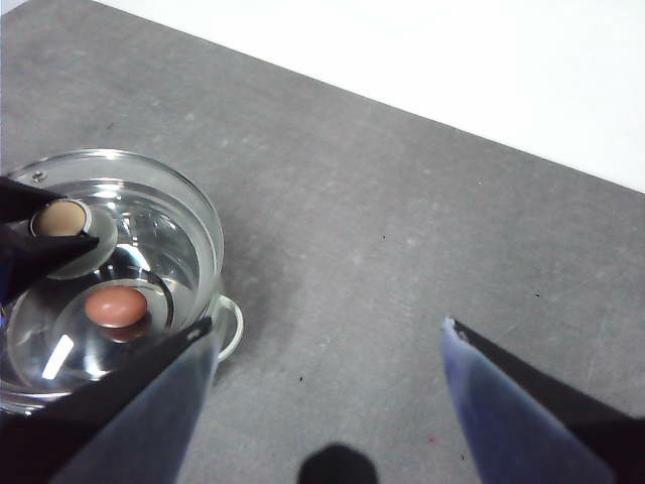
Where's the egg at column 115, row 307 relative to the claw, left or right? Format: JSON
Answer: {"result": "left"}
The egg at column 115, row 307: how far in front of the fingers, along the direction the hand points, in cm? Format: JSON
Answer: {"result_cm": 26.8}
